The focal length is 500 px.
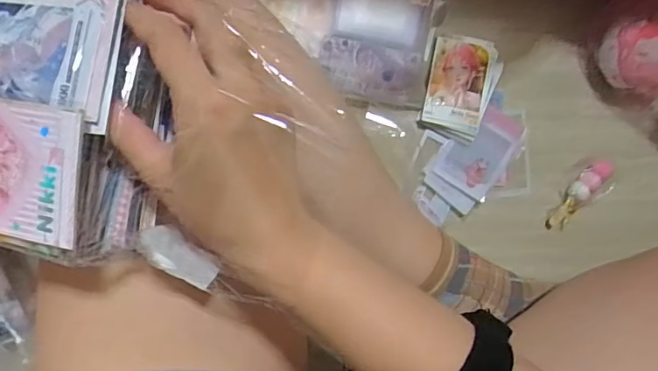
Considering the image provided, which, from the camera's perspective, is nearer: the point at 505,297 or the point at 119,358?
the point at 119,358

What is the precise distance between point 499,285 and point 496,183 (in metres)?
0.100

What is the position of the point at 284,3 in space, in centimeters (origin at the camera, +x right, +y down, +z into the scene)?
(-3.8, -15.5, 42.8)

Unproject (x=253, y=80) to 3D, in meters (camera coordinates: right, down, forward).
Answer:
(-0.037, -0.051, 0.245)

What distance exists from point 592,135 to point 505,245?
0.141 m

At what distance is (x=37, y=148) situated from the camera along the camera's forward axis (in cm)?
23.6

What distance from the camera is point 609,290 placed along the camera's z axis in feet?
1.573

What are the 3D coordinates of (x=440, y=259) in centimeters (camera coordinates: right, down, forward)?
(9.6, 6.3, 42.9)

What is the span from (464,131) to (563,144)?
0.369 ft

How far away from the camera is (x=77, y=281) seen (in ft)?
1.011

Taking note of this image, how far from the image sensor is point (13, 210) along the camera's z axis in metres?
0.243

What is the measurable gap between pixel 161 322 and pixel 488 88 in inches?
13.83

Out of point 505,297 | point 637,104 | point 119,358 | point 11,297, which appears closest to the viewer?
point 119,358

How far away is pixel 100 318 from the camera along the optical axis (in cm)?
31.3

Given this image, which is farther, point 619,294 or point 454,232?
point 454,232

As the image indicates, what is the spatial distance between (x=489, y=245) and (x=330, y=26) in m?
0.273

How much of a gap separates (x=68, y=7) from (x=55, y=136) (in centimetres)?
6.7

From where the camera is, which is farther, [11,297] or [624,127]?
[624,127]

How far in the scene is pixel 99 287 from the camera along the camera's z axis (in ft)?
1.007

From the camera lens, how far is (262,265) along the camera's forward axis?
24.5 centimetres

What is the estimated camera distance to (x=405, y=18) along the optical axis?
442 mm

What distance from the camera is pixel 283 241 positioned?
0.821ft

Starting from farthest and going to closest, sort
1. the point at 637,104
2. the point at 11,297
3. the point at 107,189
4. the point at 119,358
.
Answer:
the point at 637,104 → the point at 11,297 → the point at 119,358 → the point at 107,189
